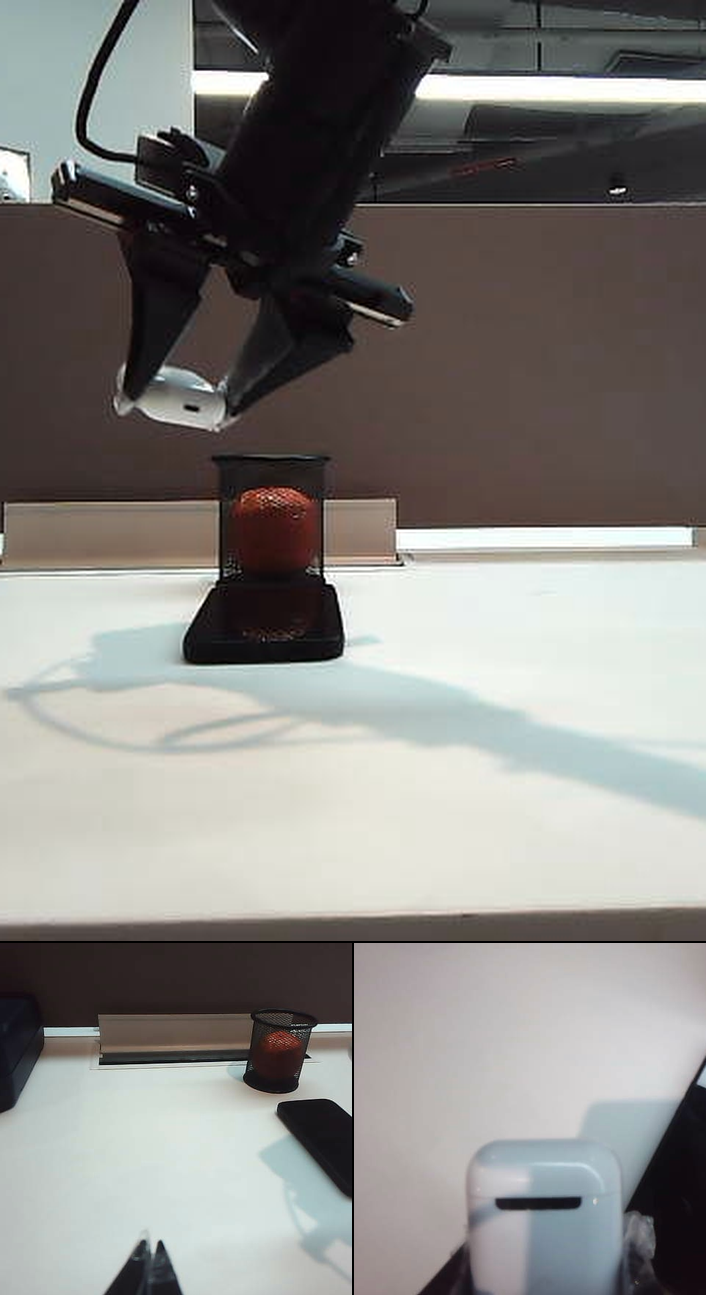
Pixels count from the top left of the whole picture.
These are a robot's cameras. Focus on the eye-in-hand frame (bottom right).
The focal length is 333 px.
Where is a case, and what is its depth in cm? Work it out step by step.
Pixel: (544, 1218)
Endpoints: (468, 1217), (622, 1217)
Span in pixels = 622 − 468 = 154 px
Actual span ≈ 4.1 cm
Depth = focal length × actual span ÷ span in pixels = 333 × 4.1 ÷ 154 = 8.9 cm
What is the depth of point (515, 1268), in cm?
8.4
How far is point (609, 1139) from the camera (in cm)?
23.2
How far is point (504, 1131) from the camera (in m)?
0.25
